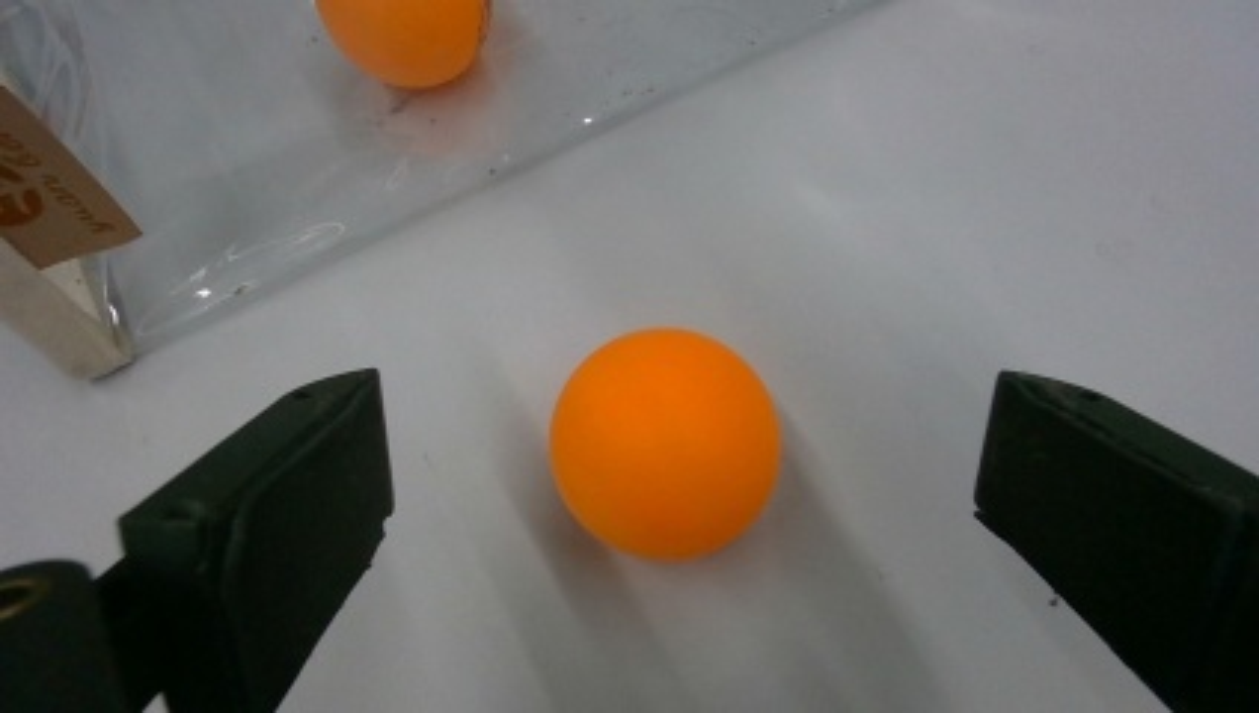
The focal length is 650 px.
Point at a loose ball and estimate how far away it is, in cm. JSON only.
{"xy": [666, 444], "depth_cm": 9.7}
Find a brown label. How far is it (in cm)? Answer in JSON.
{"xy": [51, 179], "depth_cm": 10.8}
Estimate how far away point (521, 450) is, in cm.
13.2
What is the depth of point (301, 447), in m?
0.067
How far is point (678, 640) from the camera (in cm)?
11.8
